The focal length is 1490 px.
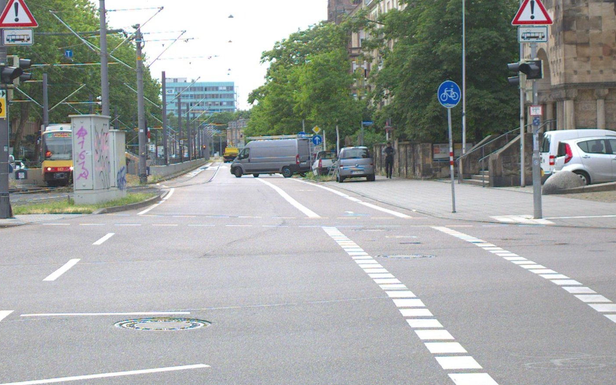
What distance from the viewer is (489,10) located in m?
67.1

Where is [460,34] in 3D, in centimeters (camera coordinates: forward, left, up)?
(6641, -681, 698)

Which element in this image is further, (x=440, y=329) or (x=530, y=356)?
(x=440, y=329)

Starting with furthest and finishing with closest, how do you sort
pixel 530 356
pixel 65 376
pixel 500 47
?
pixel 500 47 → pixel 530 356 → pixel 65 376

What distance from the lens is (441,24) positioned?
65.9 m

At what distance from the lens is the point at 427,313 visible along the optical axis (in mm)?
12811

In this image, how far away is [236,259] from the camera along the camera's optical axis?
62.5 feet

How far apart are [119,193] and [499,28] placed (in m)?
33.4

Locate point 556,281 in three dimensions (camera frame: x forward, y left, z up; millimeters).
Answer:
(15499, -2567, -916)

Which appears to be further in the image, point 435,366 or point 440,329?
point 440,329

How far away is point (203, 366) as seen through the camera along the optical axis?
32.8 ft

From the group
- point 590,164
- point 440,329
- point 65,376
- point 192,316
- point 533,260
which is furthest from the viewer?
point 590,164

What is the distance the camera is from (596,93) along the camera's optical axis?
171 ft

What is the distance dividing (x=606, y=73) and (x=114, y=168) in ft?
74.7

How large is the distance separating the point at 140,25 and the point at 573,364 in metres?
61.3

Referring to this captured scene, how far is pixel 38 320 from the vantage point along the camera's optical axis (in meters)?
12.4

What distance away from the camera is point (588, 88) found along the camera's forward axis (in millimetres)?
51620

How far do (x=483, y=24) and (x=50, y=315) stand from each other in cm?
5527

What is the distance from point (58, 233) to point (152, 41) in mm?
35255

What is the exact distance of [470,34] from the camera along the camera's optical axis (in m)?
65.9

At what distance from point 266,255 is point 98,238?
4.97 metres

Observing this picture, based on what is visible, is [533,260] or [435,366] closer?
[435,366]

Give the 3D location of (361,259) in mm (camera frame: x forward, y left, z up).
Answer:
(18919, -676, -841)
